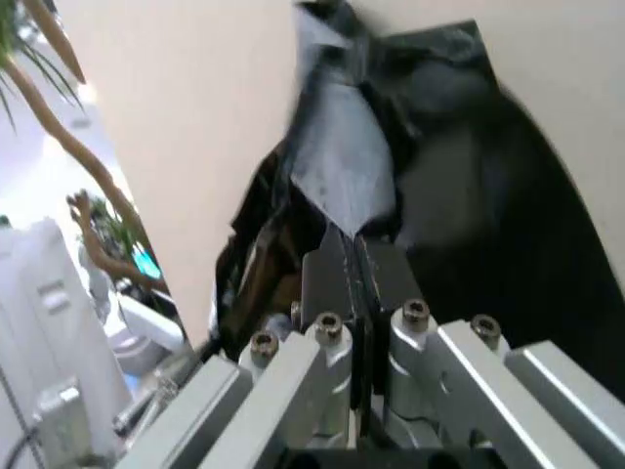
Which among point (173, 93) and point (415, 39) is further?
point (173, 93)

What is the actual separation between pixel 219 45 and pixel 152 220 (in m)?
0.341

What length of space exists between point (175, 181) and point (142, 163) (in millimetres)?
95

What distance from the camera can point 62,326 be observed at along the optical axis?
1082 mm

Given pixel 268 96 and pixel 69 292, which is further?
pixel 69 292

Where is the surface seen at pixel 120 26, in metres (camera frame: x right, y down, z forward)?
(-0.387, -0.322, 0.650)

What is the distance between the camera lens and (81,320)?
1.139m

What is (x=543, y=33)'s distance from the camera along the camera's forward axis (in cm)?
38.1

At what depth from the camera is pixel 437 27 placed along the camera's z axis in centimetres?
40.8

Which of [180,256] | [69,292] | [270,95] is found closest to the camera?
[270,95]

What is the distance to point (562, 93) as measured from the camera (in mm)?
384

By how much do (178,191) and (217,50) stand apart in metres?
0.237

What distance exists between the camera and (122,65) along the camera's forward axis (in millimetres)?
670

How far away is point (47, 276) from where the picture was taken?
108.4 centimetres

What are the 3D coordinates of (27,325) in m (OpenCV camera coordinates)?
(-0.897, 0.216, 1.007)

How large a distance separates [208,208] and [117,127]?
0.271m

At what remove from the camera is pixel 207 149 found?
0.625 meters

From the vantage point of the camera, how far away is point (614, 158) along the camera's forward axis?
37.5 cm

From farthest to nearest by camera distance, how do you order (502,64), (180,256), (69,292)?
(69,292)
(180,256)
(502,64)

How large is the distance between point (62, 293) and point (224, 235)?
842 millimetres

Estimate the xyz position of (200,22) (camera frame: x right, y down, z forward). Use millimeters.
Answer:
(-196, -289, 573)

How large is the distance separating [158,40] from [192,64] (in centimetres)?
8.9

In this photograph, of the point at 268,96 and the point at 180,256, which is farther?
the point at 180,256
